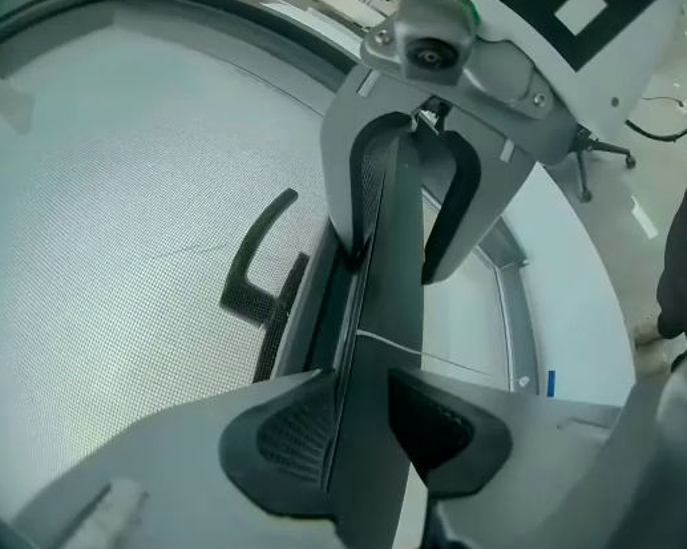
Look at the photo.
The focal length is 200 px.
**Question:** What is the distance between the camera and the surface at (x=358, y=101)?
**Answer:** Roughly 8.3 cm from the viewpoint.

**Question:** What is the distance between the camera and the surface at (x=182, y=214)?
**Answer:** Roughly 15.0 cm from the viewpoint.

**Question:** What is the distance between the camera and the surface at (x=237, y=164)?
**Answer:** Roughly 19.6 cm from the viewpoint.

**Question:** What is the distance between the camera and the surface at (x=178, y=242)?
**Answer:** Roughly 14.3 cm from the viewpoint.

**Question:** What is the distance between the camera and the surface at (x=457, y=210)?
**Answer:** Roughly 10.1 cm from the viewpoint.

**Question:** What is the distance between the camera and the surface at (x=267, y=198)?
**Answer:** Roughly 20.4 cm from the viewpoint.

